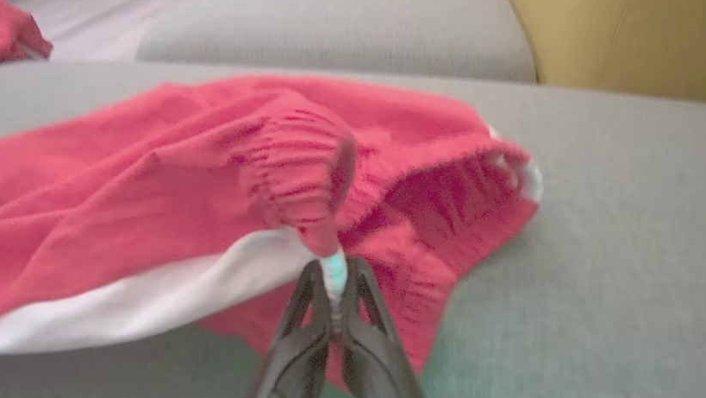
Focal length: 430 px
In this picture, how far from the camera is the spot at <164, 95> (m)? Close to 0.204 meters.
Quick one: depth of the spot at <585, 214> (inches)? The depth is 8.4 inches.
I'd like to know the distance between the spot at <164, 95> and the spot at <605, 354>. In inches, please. About 8.6 inches.
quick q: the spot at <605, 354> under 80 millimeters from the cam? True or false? false
